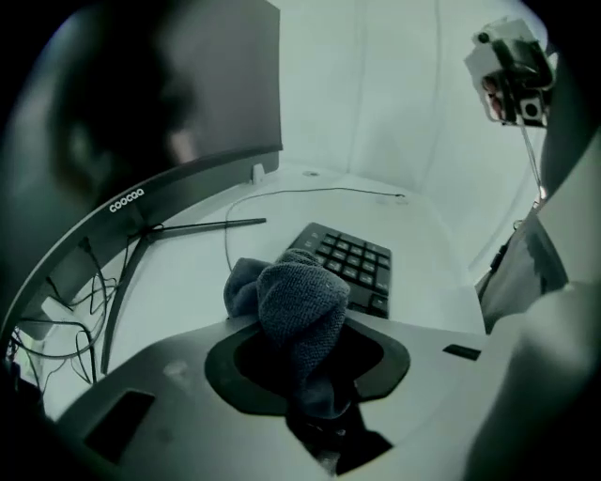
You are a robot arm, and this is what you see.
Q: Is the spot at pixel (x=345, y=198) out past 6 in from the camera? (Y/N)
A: Y
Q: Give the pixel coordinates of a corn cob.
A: I can't answer that: there isn't a corn cob in the photo.
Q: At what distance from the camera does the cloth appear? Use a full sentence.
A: The z-distance from the camera to the cloth is 2.8 in.
